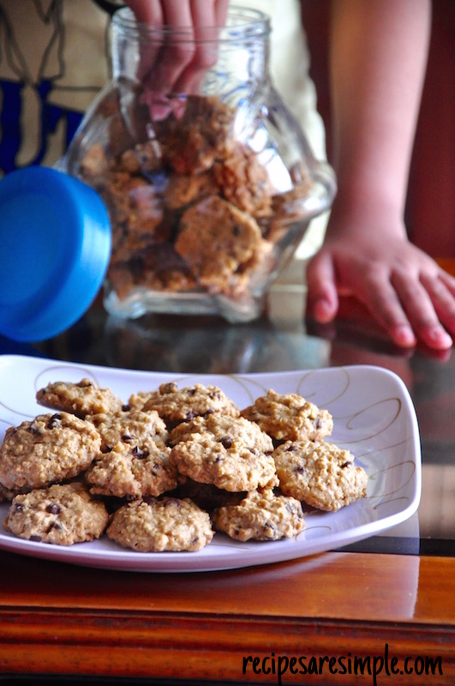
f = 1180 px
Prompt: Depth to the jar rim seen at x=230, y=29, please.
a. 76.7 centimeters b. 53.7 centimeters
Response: a

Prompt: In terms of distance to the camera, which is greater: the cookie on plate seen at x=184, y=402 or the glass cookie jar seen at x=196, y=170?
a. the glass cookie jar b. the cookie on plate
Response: a

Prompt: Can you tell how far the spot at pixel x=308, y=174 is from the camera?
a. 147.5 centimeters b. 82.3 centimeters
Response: b

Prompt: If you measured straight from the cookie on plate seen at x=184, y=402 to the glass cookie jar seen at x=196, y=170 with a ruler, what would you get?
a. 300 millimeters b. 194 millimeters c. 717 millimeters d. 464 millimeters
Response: b

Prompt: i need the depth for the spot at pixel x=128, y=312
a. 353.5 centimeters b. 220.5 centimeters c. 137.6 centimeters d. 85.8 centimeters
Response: d

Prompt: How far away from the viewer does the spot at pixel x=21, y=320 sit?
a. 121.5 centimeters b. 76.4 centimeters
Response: b

